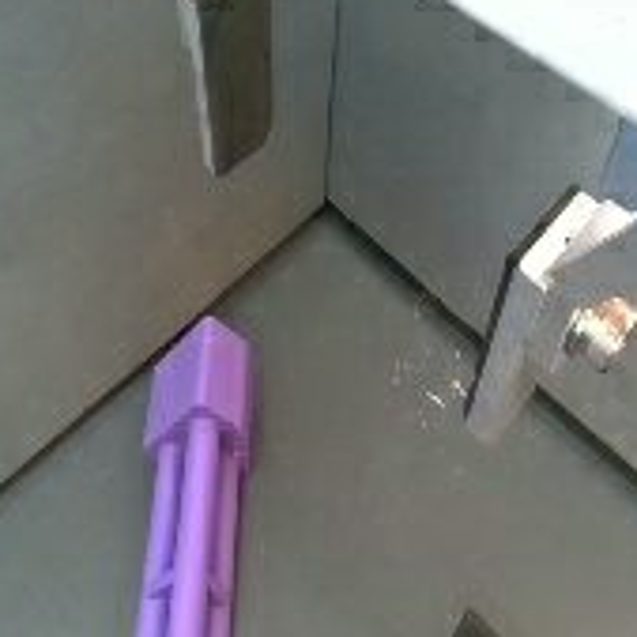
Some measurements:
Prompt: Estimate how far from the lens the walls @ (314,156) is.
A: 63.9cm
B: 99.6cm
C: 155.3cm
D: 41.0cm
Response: D

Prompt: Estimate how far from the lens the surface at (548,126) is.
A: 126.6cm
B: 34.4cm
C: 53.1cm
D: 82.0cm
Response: B

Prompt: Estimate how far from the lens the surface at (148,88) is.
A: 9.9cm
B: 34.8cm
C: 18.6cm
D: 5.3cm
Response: B

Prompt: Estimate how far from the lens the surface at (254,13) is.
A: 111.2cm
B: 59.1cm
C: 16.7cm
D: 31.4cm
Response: C

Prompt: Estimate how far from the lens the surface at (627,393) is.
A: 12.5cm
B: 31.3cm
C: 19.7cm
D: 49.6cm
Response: B

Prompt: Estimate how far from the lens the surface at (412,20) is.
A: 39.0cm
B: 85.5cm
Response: A

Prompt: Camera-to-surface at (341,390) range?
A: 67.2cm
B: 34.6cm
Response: B

